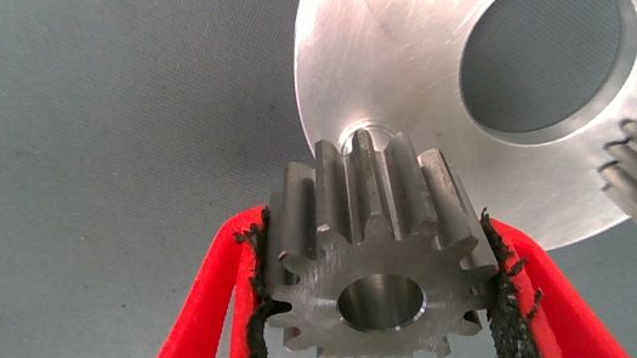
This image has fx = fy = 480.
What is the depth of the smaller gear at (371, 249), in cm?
8.3
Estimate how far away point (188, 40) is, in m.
0.124
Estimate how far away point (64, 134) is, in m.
0.132
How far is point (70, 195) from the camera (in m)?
0.141
